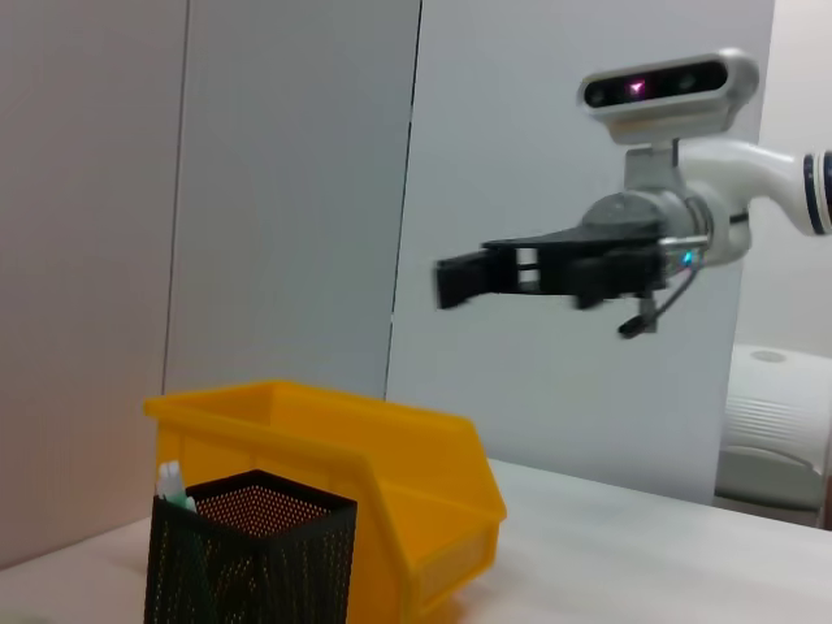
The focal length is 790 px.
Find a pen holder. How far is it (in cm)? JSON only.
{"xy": [261, 553], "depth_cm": 34.4}
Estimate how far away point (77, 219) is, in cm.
55.6
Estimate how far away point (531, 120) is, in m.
0.931
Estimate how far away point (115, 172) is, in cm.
58.1
